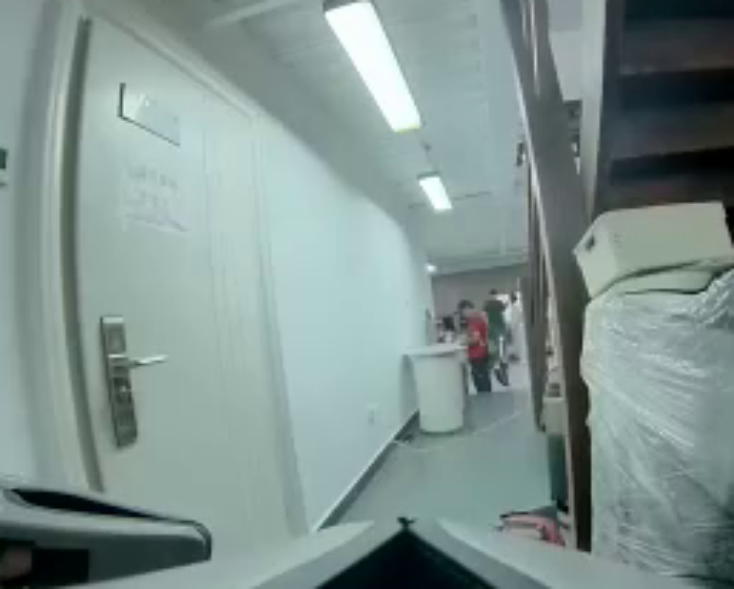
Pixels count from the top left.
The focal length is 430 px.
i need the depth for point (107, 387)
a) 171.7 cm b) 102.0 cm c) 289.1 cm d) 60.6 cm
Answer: b)
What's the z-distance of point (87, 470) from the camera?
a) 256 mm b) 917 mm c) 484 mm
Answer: b)
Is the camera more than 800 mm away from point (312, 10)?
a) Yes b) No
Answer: a)
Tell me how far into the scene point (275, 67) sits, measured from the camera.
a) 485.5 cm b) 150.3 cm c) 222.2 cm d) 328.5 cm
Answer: c)
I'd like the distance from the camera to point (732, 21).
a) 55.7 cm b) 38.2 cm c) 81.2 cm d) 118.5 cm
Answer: c)
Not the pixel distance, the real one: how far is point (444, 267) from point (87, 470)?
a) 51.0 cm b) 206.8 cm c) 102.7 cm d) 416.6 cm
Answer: d)
